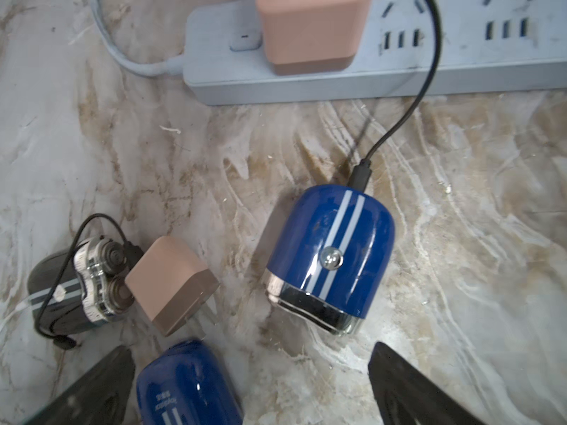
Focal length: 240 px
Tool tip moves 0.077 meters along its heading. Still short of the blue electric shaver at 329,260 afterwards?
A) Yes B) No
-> B
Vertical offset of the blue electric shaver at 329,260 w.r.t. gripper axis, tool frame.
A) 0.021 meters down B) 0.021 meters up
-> B
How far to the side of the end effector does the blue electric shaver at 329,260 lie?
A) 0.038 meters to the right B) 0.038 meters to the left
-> A
